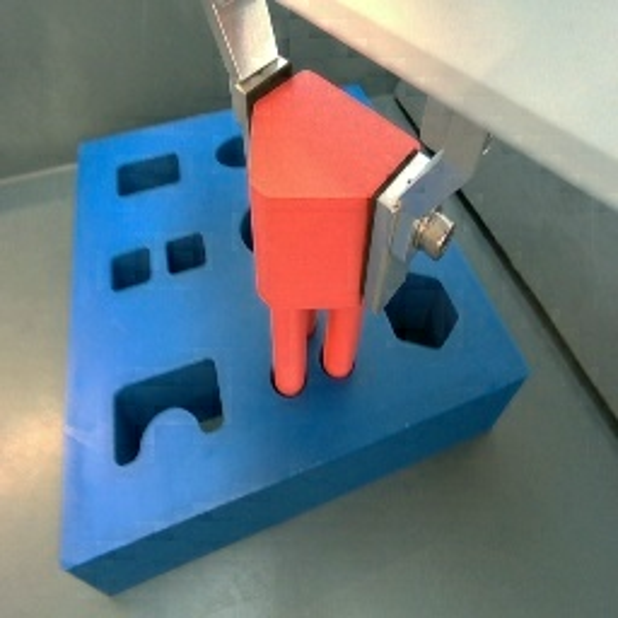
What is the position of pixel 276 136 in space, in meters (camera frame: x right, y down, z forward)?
(-0.008, -0.041, 0.120)

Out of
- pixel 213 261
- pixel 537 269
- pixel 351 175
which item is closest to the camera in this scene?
pixel 351 175

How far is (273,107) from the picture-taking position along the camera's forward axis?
0.417ft

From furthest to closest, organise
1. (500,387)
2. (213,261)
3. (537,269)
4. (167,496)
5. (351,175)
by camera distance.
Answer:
(537,269), (213,261), (500,387), (167,496), (351,175)

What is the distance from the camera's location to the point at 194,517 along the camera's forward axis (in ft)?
0.527

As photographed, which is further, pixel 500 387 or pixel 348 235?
pixel 500 387

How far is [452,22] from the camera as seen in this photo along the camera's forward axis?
67 millimetres

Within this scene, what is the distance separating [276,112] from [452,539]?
0.186m

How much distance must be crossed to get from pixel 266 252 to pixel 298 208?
0.017 metres

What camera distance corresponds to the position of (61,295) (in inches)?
10.88

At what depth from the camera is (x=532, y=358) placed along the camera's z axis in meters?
0.258

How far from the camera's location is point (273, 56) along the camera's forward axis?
134 mm

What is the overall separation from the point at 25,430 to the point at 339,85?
350mm

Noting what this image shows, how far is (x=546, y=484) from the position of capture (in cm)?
21.8

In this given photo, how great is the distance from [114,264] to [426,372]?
18.7cm

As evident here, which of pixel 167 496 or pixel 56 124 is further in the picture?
pixel 56 124

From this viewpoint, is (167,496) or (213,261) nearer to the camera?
(167,496)

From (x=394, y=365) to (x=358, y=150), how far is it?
0.103 metres

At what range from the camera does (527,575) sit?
0.641 ft

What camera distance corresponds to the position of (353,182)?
4.31 inches

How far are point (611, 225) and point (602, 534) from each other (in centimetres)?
14.6

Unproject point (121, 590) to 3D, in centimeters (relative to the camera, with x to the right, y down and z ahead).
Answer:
(-9.1, 10.6, 18.7)

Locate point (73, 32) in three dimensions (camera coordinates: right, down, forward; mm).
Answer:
(-184, -167, 301)
